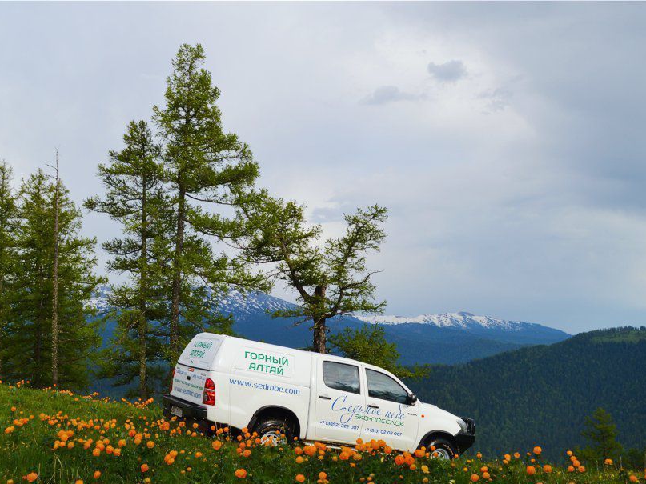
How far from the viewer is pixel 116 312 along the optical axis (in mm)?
21002

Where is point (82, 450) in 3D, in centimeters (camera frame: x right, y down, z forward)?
(-246, 213, 466)

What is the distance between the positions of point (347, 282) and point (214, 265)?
6560mm

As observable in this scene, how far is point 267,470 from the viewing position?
15.7ft

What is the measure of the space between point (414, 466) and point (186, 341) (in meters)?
20.3

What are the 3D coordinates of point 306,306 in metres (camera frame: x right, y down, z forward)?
(-0.80, 3.20, 22.89)

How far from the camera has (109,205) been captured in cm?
2472

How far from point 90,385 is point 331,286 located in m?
21.0

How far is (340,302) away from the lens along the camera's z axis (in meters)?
22.6

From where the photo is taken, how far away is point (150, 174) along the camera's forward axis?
22.1m

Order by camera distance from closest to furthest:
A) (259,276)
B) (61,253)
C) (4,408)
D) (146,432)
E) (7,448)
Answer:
(7,448) < (146,432) < (4,408) < (259,276) < (61,253)

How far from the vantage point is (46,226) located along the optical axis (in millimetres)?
26646

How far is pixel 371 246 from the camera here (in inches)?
941

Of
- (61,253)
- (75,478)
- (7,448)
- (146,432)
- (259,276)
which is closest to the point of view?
(75,478)

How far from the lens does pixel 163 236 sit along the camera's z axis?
24325 millimetres

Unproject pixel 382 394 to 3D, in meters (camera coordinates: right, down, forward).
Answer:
(1.18, 3.06, 9.34)

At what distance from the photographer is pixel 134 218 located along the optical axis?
24.2 metres

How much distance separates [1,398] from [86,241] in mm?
18015

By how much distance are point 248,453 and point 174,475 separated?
2.71 feet

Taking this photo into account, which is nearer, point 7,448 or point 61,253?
point 7,448

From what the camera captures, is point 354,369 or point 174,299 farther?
point 174,299

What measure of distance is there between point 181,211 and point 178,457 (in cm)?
1802
